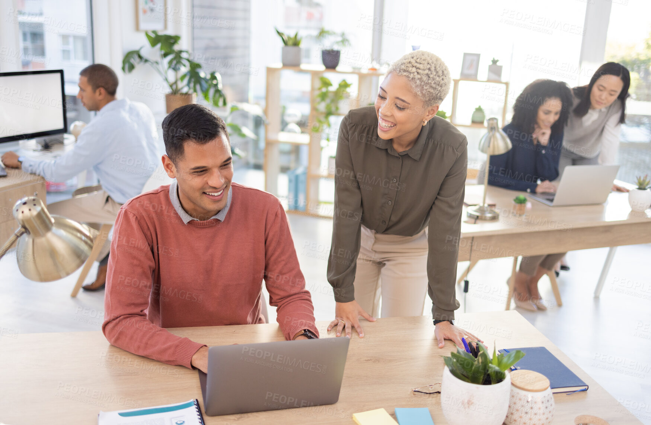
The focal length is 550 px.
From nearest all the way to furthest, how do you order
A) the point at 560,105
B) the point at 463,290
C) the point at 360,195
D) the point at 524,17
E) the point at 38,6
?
the point at 360,195
the point at 463,290
the point at 560,105
the point at 38,6
the point at 524,17

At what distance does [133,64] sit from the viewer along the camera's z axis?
4164mm

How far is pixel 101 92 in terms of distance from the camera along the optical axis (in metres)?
3.24

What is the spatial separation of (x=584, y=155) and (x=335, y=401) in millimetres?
2936

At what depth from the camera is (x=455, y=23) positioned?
15.5ft

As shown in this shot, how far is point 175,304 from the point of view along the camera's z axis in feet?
5.17

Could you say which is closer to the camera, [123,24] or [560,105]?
[560,105]

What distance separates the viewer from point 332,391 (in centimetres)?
122

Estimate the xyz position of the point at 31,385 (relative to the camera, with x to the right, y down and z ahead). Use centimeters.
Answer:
(-67, 39, 124)

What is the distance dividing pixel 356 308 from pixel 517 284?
7.09 feet

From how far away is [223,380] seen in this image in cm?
114

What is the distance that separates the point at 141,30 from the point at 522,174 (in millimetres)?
3194

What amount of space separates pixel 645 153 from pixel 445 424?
4426mm

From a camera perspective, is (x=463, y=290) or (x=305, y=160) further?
(x=305, y=160)

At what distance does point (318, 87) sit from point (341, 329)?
11.1 ft

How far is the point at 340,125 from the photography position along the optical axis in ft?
5.82

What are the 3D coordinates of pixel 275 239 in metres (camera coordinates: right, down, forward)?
(-0.15, 0.08, 1.63)

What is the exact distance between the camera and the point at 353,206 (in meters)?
1.80

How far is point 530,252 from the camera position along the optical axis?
2732 millimetres

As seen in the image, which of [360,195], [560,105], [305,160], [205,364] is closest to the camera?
[205,364]

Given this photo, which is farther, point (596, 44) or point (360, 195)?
point (596, 44)

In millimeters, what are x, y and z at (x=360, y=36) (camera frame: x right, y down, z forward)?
(327, -1629, 5043)

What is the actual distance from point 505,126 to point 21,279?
314cm
